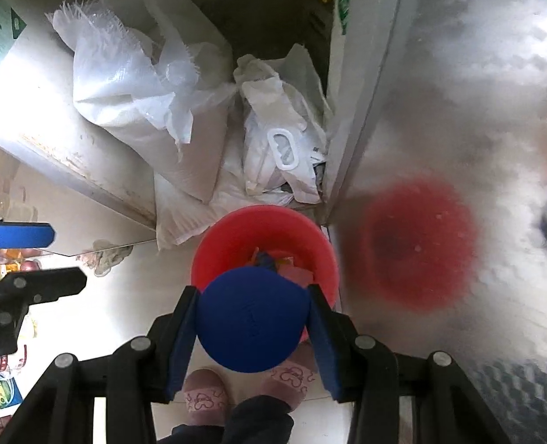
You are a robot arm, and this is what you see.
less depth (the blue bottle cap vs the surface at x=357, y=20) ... The blue bottle cap.
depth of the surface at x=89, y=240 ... 562 mm.
